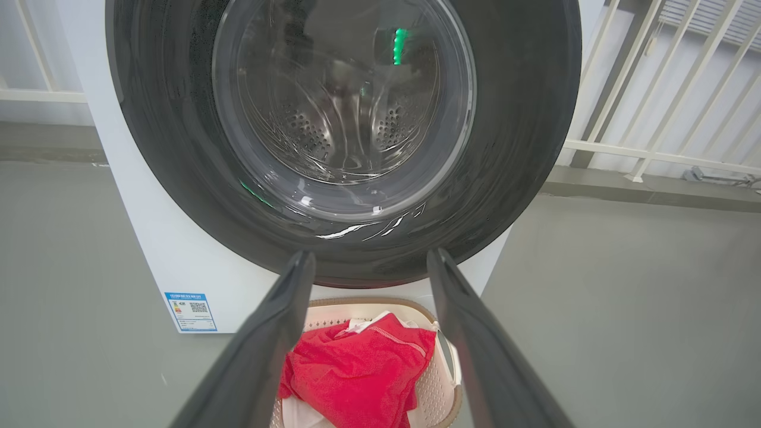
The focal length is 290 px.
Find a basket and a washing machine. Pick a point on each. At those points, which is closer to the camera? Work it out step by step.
Basket: pixel (331, 311), depth ≈ 49.6 cm
Washing machine: pixel (336, 128), depth ≈ 38.8 cm
Comparison: 38.8 < 49.6
Closer to the camera: washing machine
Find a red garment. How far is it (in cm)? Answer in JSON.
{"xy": [352, 372], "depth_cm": 40.6}
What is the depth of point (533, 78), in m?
0.307
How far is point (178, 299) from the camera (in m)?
0.470
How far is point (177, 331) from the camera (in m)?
0.539
